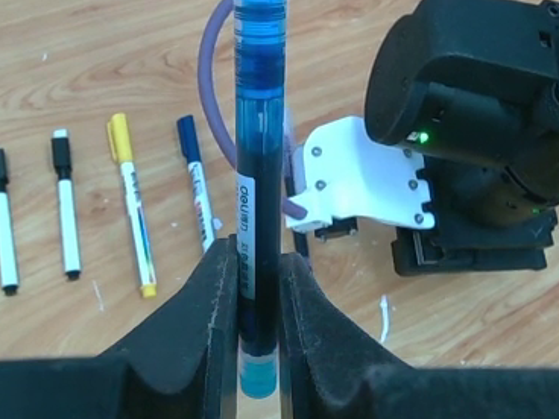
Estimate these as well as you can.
more distant of point x=315, y=198 / point x=506, y=404 ... Point x=315, y=198
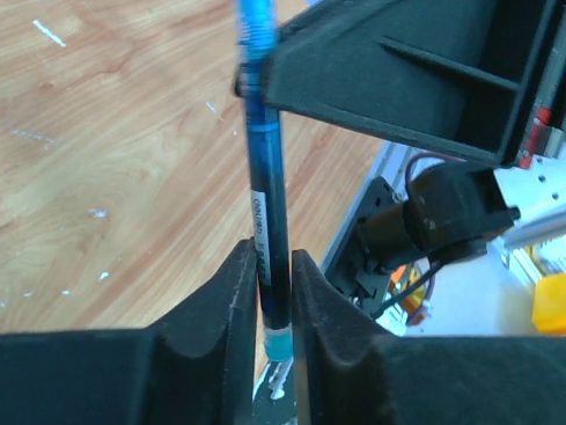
more distant of point x=107, y=79 / point x=269, y=136 ... Point x=107, y=79
